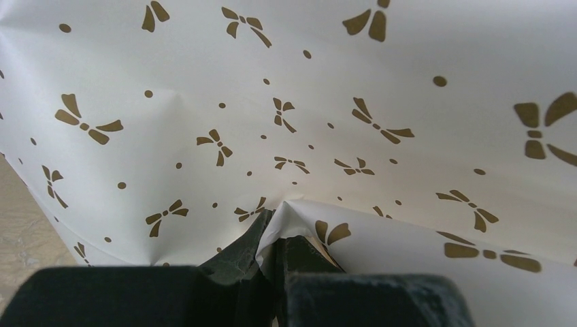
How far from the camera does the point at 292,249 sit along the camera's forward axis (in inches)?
3.60

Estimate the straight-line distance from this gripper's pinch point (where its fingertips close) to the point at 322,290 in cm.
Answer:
11.8

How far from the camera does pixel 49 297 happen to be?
0.031 meters

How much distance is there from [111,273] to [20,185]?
0.291 metres

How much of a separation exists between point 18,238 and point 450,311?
32.8 centimetres

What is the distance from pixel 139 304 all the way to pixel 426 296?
0.031m

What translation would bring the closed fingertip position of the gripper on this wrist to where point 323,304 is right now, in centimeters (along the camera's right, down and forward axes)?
(1.1, -0.9, -11.8)

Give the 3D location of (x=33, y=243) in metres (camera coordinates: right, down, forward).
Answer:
(-0.218, 0.065, 0.243)

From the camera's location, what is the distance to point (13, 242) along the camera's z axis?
243 millimetres

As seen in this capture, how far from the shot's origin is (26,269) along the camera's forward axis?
24.4 centimetres

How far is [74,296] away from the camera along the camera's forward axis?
0.031 metres

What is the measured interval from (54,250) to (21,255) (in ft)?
0.087

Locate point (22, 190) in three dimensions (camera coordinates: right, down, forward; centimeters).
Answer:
(-22.4, 2.0, 24.0)

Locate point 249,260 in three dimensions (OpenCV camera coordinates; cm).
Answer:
(-1.2, 2.6, 8.2)

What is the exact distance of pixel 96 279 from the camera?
3.2cm

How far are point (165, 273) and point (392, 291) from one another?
2.5cm

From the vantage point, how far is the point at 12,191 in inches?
9.46

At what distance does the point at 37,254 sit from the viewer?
244mm

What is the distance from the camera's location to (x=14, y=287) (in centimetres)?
24.4

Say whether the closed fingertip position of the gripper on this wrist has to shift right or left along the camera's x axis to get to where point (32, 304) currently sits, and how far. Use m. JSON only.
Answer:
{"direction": "left", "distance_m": 0.020}
